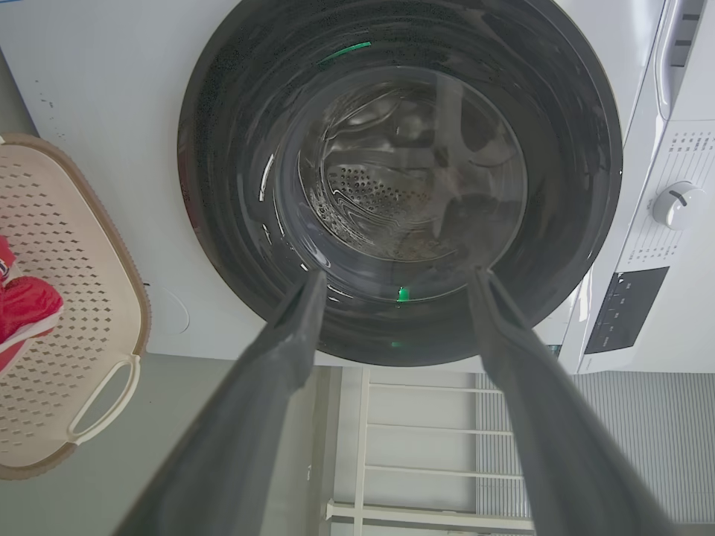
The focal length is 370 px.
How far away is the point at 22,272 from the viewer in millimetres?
488

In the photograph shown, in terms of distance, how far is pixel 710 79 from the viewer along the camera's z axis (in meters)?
0.317

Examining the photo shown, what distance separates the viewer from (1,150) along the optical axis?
13.75 inches

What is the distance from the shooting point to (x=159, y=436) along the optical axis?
78.2 centimetres

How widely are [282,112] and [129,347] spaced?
362 millimetres

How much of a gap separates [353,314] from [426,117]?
280mm

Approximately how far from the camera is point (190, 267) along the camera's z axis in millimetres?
560

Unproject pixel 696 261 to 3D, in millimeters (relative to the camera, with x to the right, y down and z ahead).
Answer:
(477, -8, 452)

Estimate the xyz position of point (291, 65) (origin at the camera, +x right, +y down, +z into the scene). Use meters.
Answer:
(-0.066, -0.203, 0.368)

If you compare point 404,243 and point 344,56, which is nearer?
point 344,56

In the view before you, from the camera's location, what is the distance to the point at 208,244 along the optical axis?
48.1 cm

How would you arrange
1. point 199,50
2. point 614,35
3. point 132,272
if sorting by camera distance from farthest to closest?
point 132,272
point 199,50
point 614,35

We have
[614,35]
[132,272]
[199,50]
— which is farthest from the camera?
[132,272]

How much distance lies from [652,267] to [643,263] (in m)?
0.020

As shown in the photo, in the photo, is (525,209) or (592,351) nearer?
(525,209)

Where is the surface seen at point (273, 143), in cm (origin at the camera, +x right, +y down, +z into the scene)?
(-9.9, -14.9, 44.7)

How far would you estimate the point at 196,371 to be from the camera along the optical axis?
2.907 feet

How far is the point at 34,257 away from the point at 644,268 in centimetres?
78.7

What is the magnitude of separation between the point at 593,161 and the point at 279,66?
1.091 feet

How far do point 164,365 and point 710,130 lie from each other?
95.4cm

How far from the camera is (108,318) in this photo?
0.524 m

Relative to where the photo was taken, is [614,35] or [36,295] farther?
[36,295]

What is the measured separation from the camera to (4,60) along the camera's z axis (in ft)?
1.503
